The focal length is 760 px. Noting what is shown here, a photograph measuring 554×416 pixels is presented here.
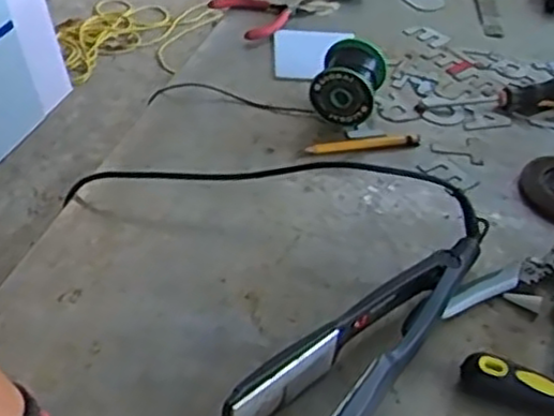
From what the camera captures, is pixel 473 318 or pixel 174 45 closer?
pixel 473 318

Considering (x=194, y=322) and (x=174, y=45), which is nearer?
(x=194, y=322)

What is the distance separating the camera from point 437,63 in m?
0.95

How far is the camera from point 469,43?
1001 mm

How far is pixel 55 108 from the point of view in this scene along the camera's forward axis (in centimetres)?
207.0

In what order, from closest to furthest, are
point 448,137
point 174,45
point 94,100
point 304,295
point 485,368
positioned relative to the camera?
point 485,368 → point 304,295 → point 448,137 → point 94,100 → point 174,45

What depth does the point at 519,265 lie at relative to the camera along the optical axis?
2.216ft

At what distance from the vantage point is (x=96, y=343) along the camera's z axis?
0.59m

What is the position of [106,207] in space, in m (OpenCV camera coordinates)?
(-0.160, 0.000, 0.716)

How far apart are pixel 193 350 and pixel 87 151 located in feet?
4.92

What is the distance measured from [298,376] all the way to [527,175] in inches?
14.86

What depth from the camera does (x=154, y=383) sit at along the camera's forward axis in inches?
22.87

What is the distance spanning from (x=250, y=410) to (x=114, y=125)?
1615mm

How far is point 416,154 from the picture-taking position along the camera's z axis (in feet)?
2.65

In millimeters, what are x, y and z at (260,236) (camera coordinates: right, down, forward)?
(-15, 26, 702)

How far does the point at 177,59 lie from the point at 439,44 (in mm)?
1498

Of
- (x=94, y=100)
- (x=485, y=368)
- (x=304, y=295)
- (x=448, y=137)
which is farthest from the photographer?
(x=94, y=100)

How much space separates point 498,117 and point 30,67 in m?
1.39

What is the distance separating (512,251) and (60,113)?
159.2cm

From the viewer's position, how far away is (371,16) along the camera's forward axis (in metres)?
1.02

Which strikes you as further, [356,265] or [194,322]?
[356,265]

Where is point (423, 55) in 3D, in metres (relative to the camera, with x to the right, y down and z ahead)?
(0.186, -0.194, 0.967)

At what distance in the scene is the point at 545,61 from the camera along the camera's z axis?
96.2 centimetres
